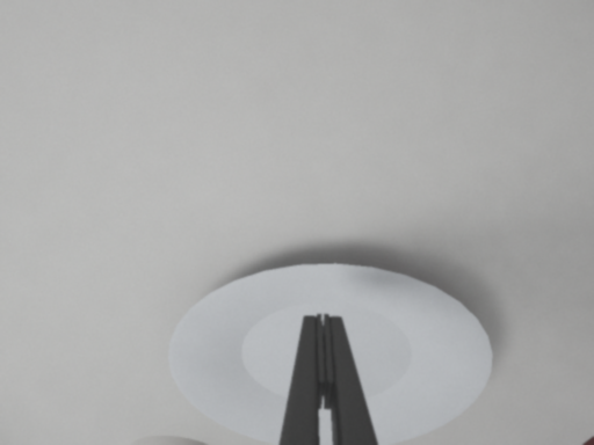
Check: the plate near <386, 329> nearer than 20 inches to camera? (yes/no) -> Yes.
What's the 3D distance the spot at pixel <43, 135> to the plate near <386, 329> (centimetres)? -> Estimated: 18.6 centimetres.
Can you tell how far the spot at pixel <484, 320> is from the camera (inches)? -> The spot at pixel <484, 320> sits about 7.7 inches away.
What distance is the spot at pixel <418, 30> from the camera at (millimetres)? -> It's 117 millimetres away.
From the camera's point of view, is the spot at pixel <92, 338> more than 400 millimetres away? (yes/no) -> No.
